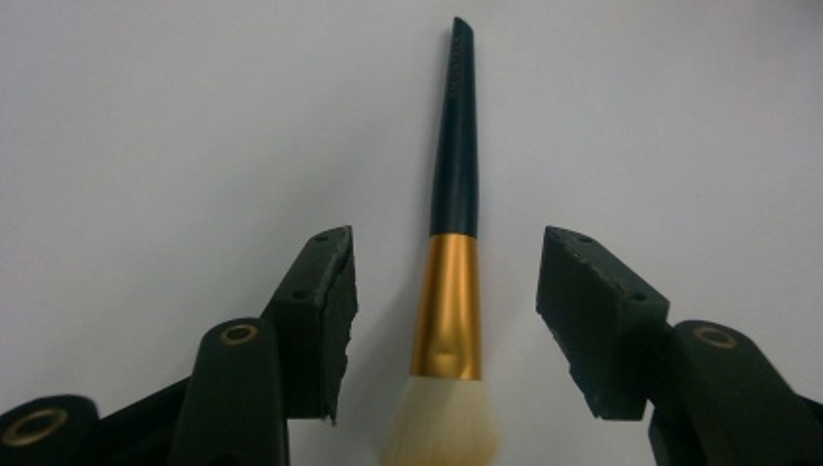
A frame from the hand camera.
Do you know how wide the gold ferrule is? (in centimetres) ~1.9 centimeters
